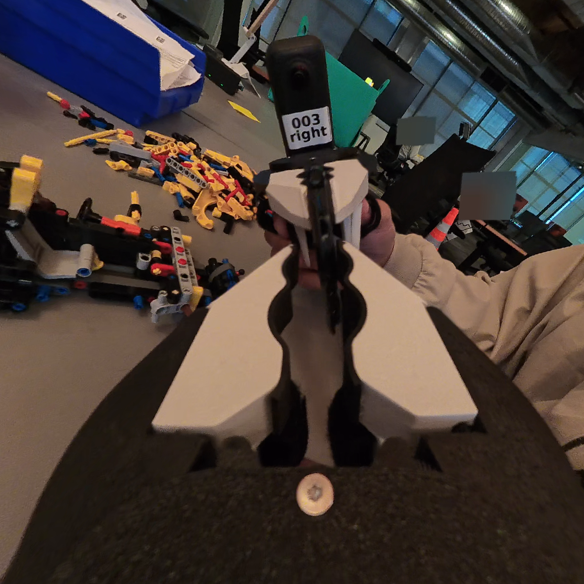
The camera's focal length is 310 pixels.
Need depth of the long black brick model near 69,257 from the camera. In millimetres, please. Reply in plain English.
From the look of it, the long black brick model near 69,257 is 206 mm from the camera.
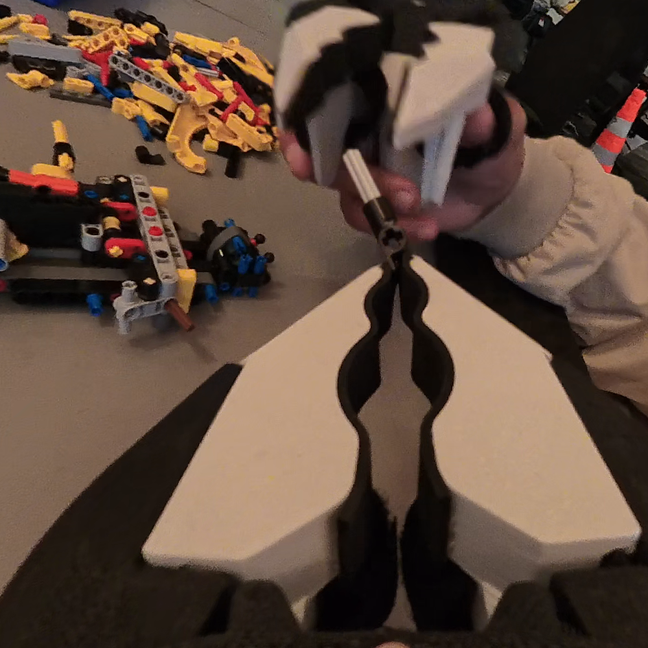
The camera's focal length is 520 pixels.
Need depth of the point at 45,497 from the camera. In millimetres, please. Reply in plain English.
From the look of it, the point at 45,497 is 183 mm from the camera.
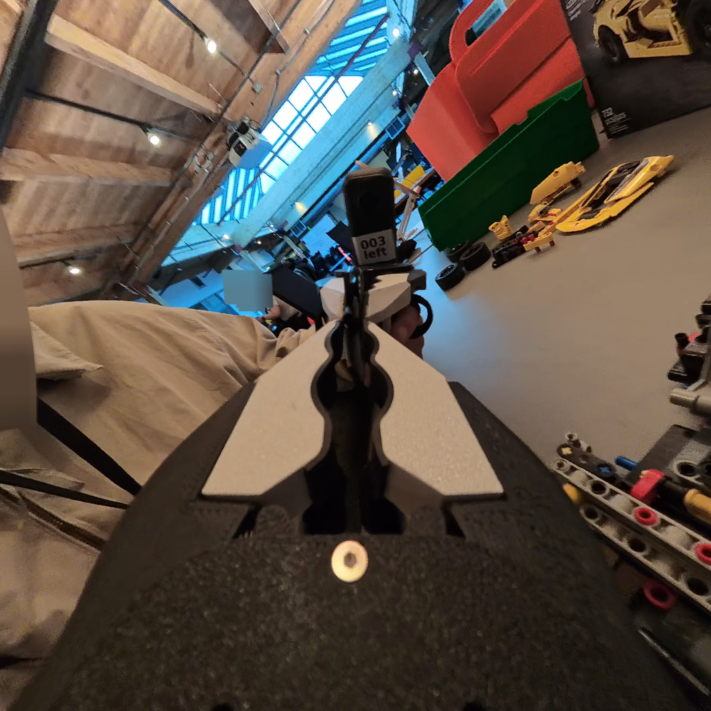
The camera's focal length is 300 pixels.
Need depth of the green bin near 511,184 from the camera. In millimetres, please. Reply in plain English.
From the look of it, the green bin near 511,184 is 508 mm from the camera.
